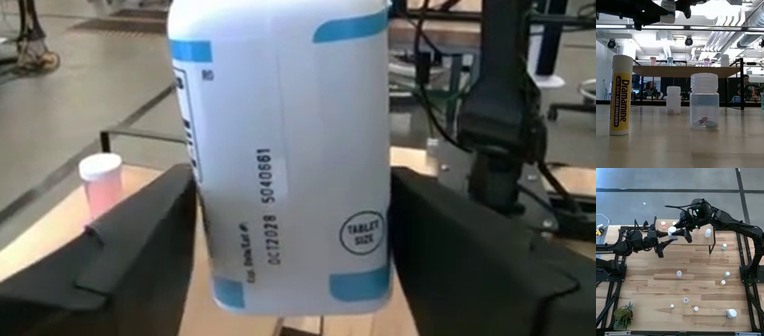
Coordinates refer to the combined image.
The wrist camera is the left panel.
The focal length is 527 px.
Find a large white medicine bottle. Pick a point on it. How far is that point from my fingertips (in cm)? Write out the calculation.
Where the fingertips would meet: at (301, 192), depth ≈ 11.0 cm
Large white medicine bottle: at (284, 62), depth ≈ 8.5 cm
Ahead = object depth - fingertip depth = 8.5 - 11.0 = -2.5 cm
Right of the fingertips ≈ -0.5 cm
Down from the fingertips ≈ -2.5 cm
Distance = sqrt(ahead^2 + right^2 + down^2) = sqrt((-2.5)^2 + (-0.5)^2 + (-2.5)^2) = 3.6 cm
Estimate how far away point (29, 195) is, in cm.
234.0
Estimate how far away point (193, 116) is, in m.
0.093
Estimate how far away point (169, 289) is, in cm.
8.1
